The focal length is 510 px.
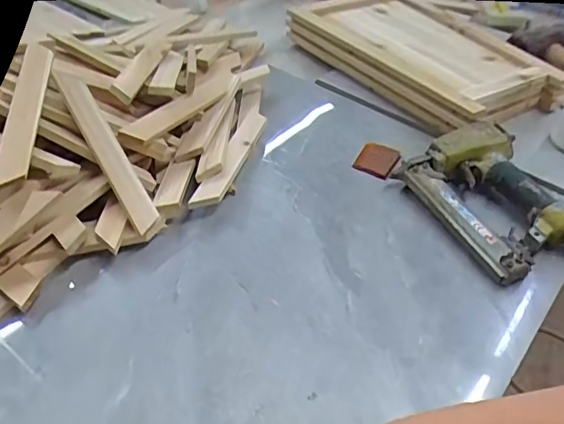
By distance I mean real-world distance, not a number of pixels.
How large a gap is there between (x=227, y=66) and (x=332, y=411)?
1.549 ft

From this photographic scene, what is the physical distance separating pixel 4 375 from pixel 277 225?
275mm

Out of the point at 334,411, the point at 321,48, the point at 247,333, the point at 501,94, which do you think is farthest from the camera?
the point at 321,48

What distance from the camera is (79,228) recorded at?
461 mm

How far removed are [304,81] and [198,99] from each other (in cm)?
22.5

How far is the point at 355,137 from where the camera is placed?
0.69 m

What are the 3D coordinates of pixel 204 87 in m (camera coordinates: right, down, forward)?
(-0.090, -0.144, 0.597)

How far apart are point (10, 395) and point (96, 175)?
0.21m

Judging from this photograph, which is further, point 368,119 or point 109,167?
point 368,119

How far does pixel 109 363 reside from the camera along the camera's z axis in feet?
1.32

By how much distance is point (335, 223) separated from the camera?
0.53m

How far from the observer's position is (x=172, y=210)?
1.669 feet

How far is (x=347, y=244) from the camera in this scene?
51.0 centimetres

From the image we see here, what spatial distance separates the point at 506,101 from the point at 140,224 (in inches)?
19.90

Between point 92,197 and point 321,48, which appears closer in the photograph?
point 92,197

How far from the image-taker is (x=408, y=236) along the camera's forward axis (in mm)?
528

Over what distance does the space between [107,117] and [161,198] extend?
96 mm

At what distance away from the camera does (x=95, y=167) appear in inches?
19.63

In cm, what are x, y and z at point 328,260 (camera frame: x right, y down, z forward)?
(4.5, 4.7, 49.8)

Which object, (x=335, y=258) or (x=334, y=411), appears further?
(x=335, y=258)

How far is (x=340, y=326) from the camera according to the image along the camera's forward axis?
1.462 ft

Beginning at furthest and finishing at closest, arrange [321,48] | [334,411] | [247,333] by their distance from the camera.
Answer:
[321,48] > [247,333] > [334,411]

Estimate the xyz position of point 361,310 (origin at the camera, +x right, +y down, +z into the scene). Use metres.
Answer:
(0.071, 0.087, 0.458)
